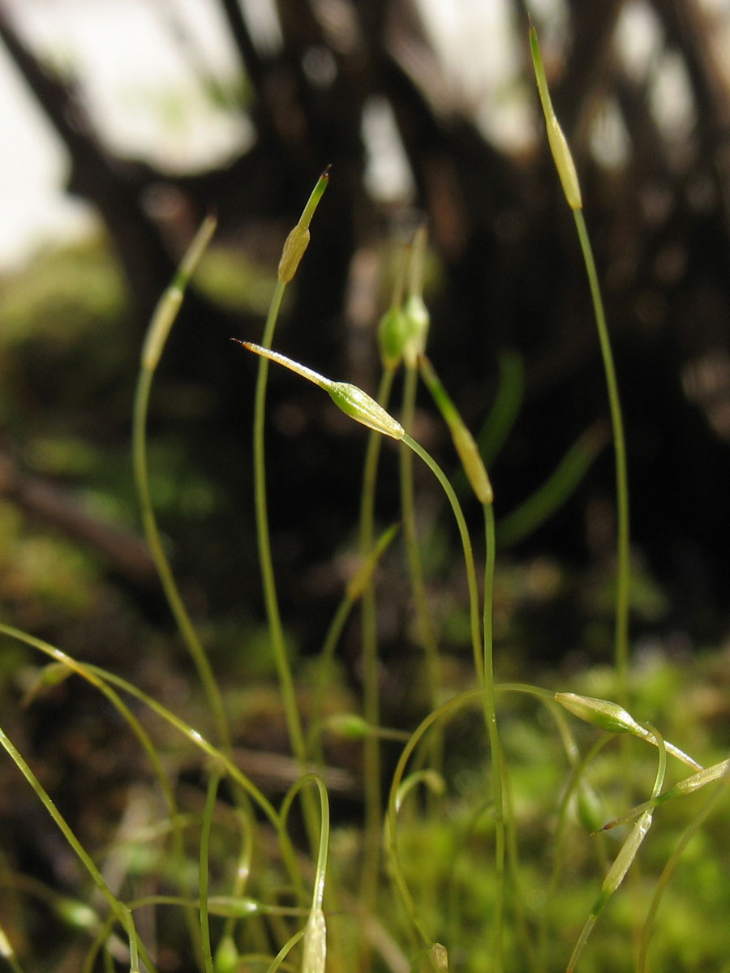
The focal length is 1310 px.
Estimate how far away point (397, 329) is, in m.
0.02
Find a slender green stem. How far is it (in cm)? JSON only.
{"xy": [373, 666], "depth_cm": 3.0}
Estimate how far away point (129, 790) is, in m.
0.04
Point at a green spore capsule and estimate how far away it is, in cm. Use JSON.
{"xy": [555, 131], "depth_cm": 2.2}
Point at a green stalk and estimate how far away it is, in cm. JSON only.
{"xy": [607, 365], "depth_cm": 2.3}
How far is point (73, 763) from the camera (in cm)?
3.7
